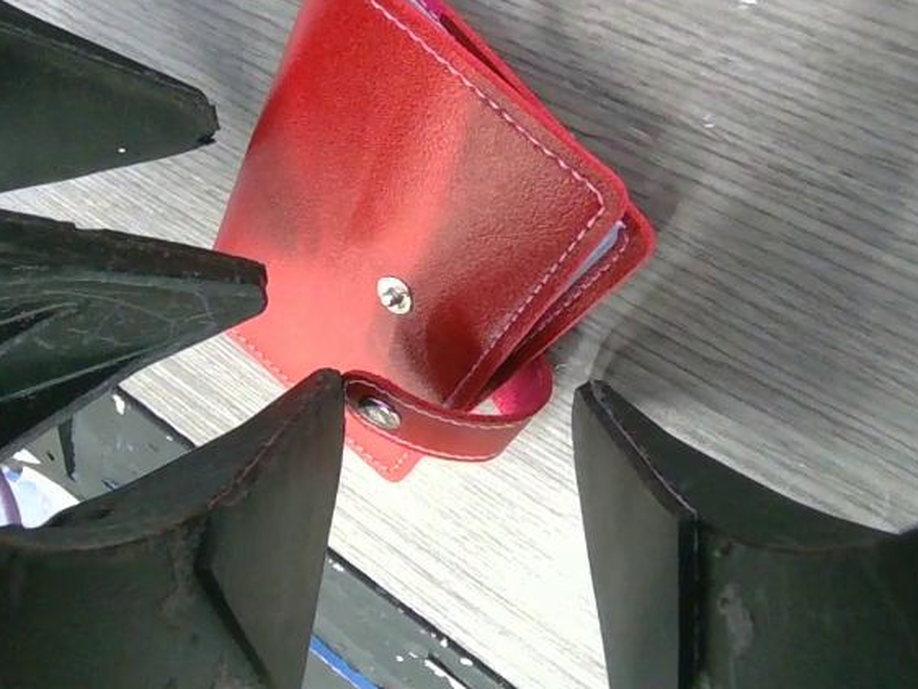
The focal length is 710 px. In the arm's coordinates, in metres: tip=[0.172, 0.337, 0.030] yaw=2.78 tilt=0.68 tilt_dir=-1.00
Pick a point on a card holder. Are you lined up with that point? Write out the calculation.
Card holder: at (422, 203)
Going straight down, the gripper lands at: (456, 392)
Offset right in the picture ≈ -0.007 m
Offset up in the picture ≈ 0.041 m
Picture right, in the arm's axes = (cos(yaw), sin(yaw)) = (cos(2.78), sin(2.78)) = (-0.935, 0.354)
Picture up, in the arm's axes = (-sin(yaw), cos(yaw)) = (-0.354, -0.935)
Move = offset right × picture right + offset up × picture up = -0.007 × (-0.935, 0.354) + 0.041 × (-0.354, -0.935) = (-0.008, -0.041) m
Target = tip + move = (0.172, 0.337) + (-0.008, -0.041) = (0.164, 0.296) m
Distance to move = √((-0.008)² + (-0.041)²) = 0.042 m
Lined up (within 0.02 m)? 0.042 ≥ 0.02, so no
